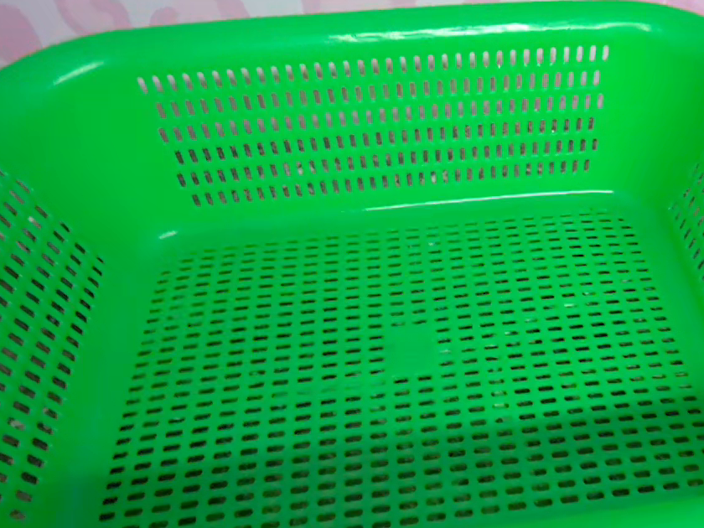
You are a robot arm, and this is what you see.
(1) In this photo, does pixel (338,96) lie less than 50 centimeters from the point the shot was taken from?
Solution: Yes
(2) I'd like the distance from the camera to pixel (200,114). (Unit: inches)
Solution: Estimated at 12.7 inches.
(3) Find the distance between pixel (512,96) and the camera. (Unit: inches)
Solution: The depth is 11.8 inches.
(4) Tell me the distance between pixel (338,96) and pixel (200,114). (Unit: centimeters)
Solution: 6.9 centimeters or so.
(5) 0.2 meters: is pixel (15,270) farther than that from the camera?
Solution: Yes
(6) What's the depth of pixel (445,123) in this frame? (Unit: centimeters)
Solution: Close to 31.2 centimeters.
